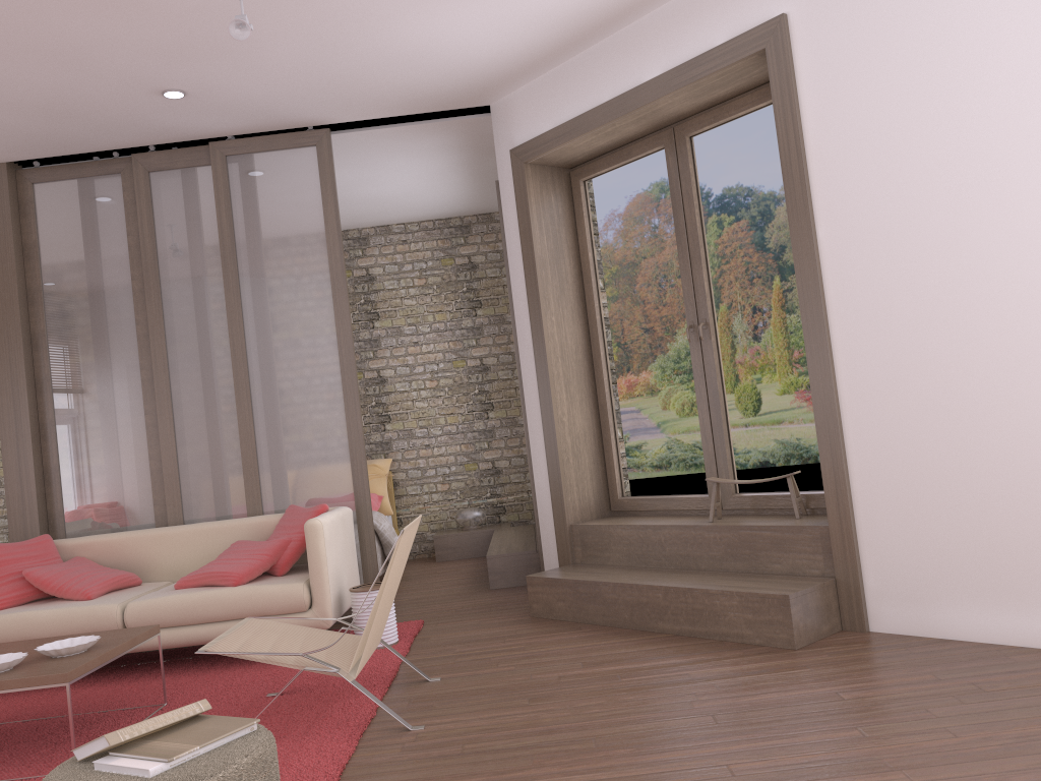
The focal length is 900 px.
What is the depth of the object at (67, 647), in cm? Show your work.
Opposite edges: (36, 650), (100, 637)
True size ≈ 27.3 cm
Size in pixels = sqrt((100 - 36)^2 + (650 - 637)^2) = 65 px
Distance = focal length * true size / size in pixels = 900 * 27.3 / 65 = 378.0 cm
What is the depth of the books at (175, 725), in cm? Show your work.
Opposite edges: (72, 752), (254, 721)
True size ≈ 50.9 cm
Size in pixels = sqrt((254 - 72)^2 + (752 - 721)^2) = 185 px
Distance = focal length * true size / size in pixels = 900 * 50.9 / 185 = 247.6 cm
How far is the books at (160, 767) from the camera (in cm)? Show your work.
Opposite edges: (93, 764), (258, 728)
True size ≈ 45.9 cm
Size in pixels = sqrt((258 - 93)^2 + (764 - 728)^2) = 169 px
Distance = focal length * true size / size in pixels = 900 * 45.9 / 169 = 244.4 cm
